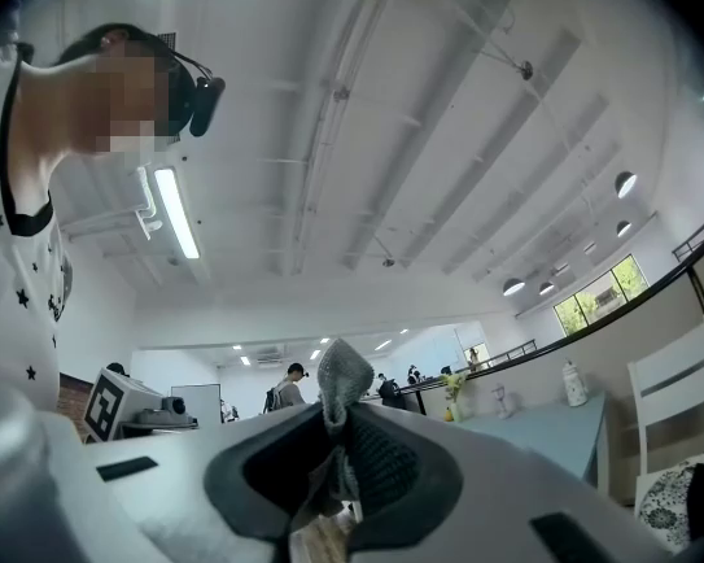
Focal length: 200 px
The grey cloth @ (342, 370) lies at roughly 0.09 metres from the camera.
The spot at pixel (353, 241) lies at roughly 3.59 metres from the camera.
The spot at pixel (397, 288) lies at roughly 4.17 metres from the camera.
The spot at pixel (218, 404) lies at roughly 2.83 metres from the camera.
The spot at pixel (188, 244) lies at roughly 1.73 metres from the camera.
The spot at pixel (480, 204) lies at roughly 3.45 metres from the camera.
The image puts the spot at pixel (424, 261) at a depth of 4.69 metres.
